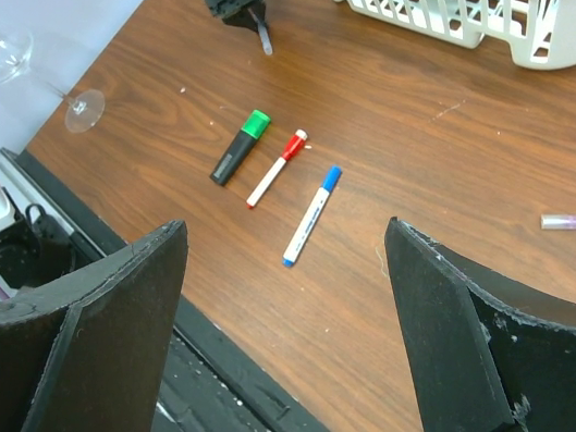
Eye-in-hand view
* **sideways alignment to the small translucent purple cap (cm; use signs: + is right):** +25.0
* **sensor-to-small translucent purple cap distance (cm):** 37.9
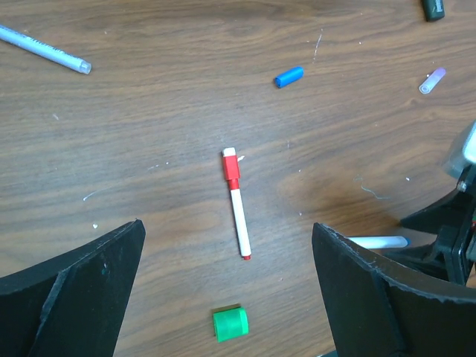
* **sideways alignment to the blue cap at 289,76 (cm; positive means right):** +6.0
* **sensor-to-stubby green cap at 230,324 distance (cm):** 27.2
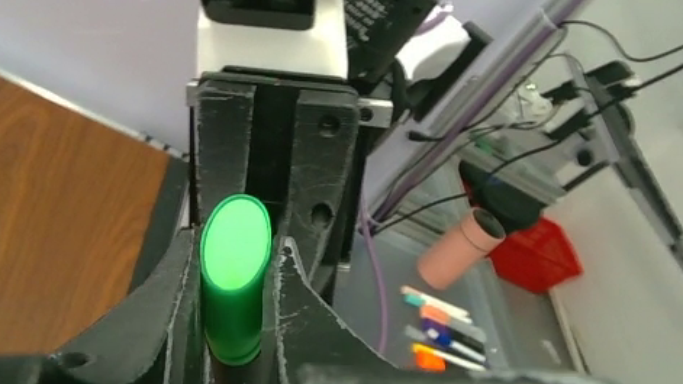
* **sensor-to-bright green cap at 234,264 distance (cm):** 11.8
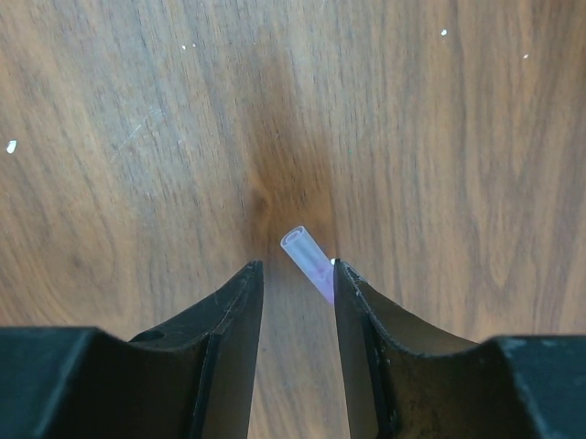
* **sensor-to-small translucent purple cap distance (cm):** 16.3
